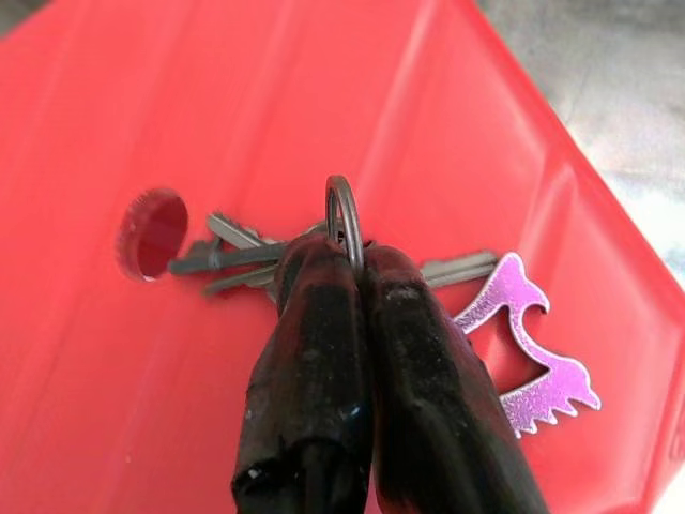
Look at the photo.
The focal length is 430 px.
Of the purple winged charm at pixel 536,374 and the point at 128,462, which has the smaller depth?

the purple winged charm at pixel 536,374

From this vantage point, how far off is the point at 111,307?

148 mm

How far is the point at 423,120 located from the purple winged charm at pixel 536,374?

79 mm

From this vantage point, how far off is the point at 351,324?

61 mm

